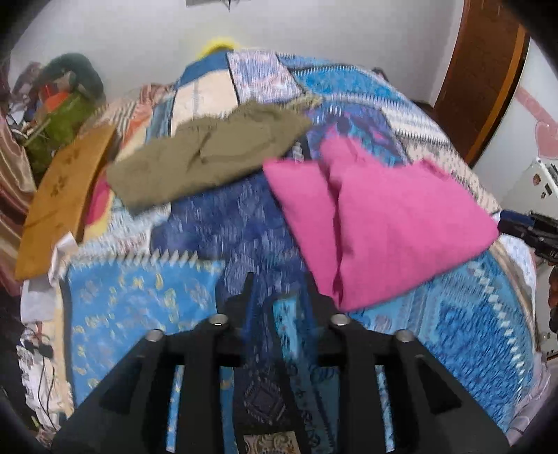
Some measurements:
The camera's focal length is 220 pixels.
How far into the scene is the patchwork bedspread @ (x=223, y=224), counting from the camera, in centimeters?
23.7 centimeters.

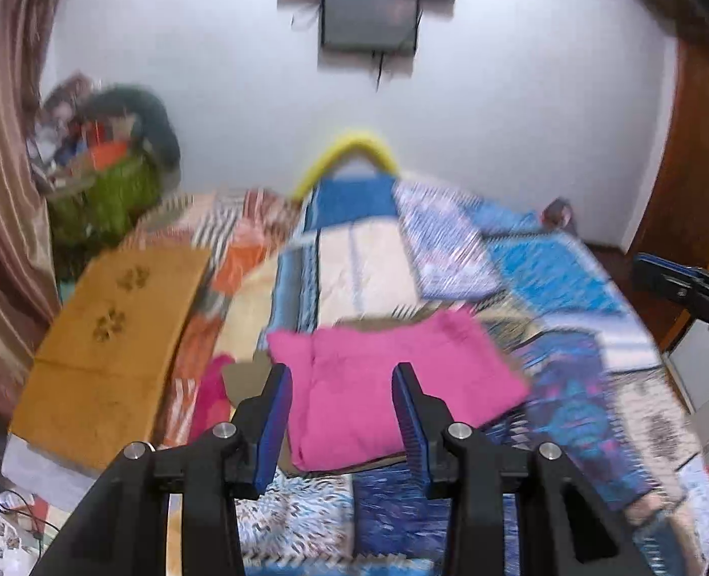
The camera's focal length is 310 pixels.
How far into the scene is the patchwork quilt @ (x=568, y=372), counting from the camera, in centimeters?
32.3 centimeters.

